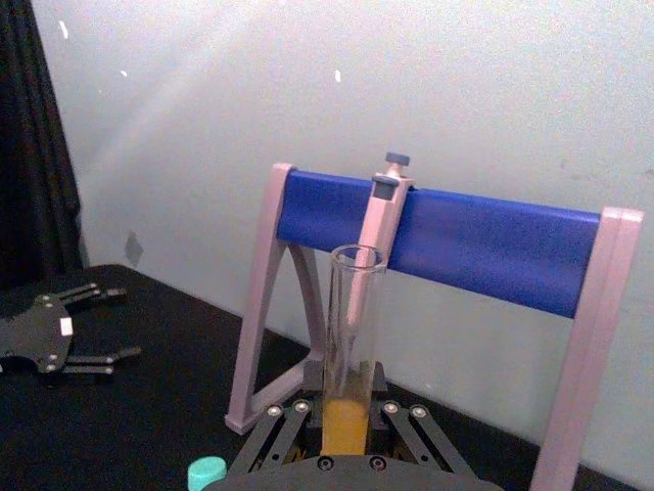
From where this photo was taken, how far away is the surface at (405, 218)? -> 0.317 metres from the camera.
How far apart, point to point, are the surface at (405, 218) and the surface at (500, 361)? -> Around 0.216 metres, point to point.
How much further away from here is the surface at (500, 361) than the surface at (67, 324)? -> Around 0.069 metres, I think.
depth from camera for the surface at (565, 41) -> About 0.322 metres.
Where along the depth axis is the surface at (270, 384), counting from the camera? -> Close to 0.476 metres.
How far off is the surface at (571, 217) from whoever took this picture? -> About 0.252 metres.
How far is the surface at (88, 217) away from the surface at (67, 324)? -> About 0.618 metres apart.
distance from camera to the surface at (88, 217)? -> Looks like 0.881 metres.
